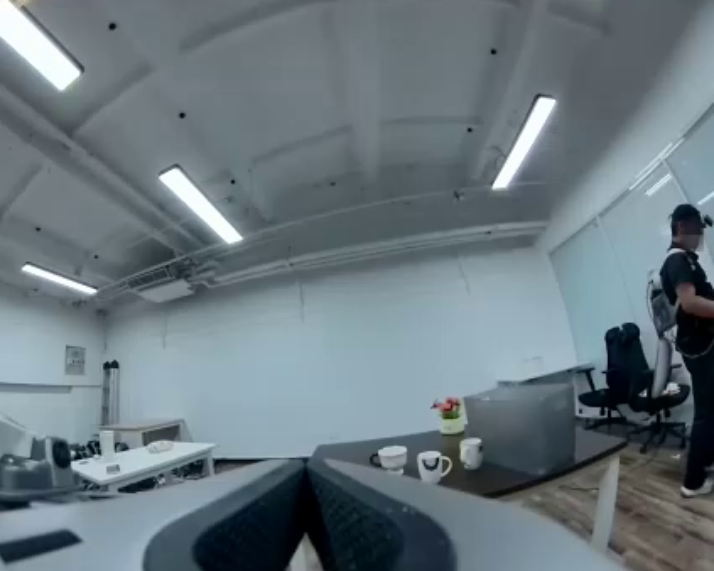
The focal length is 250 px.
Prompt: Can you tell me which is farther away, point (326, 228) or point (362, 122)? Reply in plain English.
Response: Depth comparison of point (326, 228) and point (362, 122): the farther is point (326, 228).

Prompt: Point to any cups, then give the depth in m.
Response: (431, 467), 0.67 m

